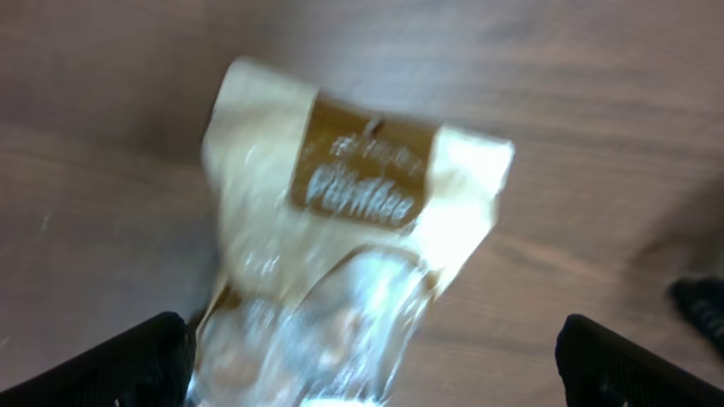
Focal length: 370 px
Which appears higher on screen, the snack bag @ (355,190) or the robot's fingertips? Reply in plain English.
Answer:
In the shot, the snack bag @ (355,190) appears higher than the robot's fingertips.
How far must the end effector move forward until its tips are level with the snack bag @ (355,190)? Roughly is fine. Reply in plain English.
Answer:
The approach-axis offset between the TCP and the snack bag is 0.09 m.
